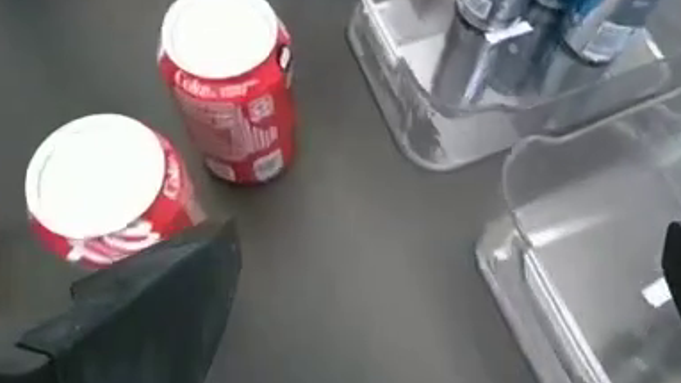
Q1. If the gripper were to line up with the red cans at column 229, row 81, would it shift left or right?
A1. Left.

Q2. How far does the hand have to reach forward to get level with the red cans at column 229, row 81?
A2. 17.3 cm.

